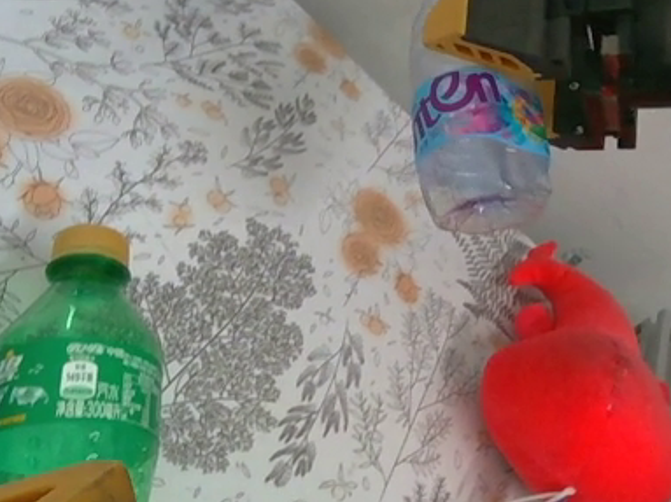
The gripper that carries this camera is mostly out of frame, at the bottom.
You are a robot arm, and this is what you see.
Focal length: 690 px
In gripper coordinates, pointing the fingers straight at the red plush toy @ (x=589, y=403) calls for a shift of 86 mm right and 171 mm down.
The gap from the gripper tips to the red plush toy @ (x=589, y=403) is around 300 mm.
